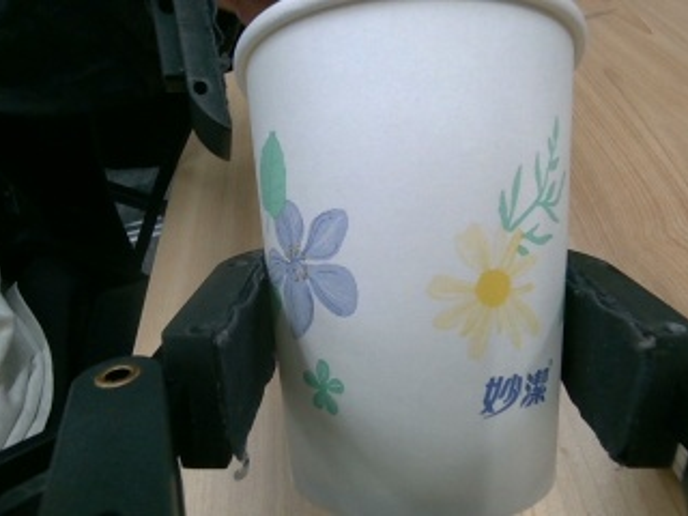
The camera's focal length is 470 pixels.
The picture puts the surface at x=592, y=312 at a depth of 76 millimetres.
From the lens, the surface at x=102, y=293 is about 377 millimetres away.
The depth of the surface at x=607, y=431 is 72 millimetres.
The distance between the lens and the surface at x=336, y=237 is 74 millimetres.
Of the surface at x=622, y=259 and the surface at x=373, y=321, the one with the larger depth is the surface at x=622, y=259.
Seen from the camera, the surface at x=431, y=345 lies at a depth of 72 millimetres.
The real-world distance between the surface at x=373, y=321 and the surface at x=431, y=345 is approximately 10 millimetres.
